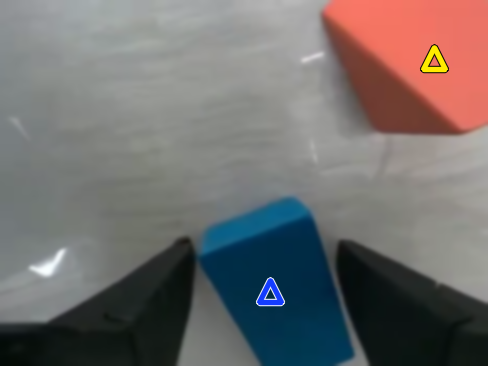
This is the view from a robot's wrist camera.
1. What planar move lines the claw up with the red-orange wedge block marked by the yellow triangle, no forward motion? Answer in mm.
To face the red-orange wedge block marked by the yellow triangle head-on, the hand should translate 33 mm right and 58 mm up.
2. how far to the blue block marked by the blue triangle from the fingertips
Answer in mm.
The distance separating the blue block marked by the blue triangle from the fingertips is 19 mm.
